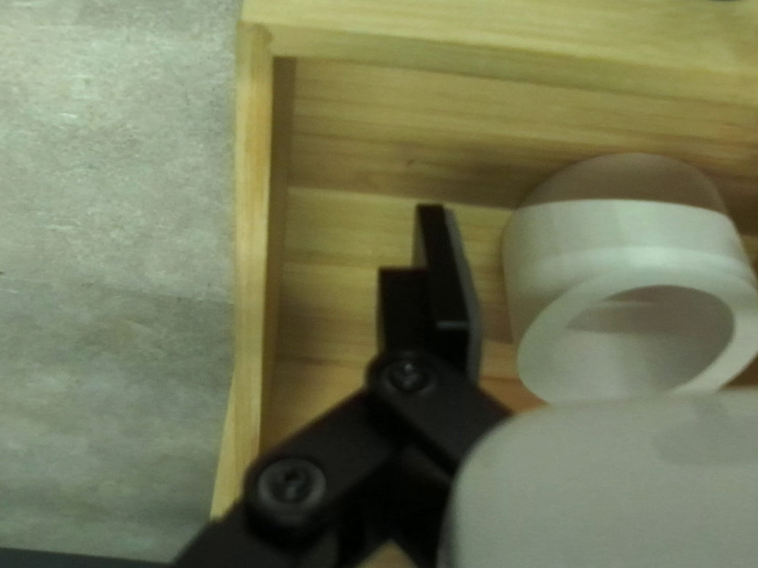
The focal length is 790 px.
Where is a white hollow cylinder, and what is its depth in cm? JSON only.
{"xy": [638, 311], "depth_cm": 22.9}
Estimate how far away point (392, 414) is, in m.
0.101
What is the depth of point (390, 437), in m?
0.103
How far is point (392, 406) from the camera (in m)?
0.101
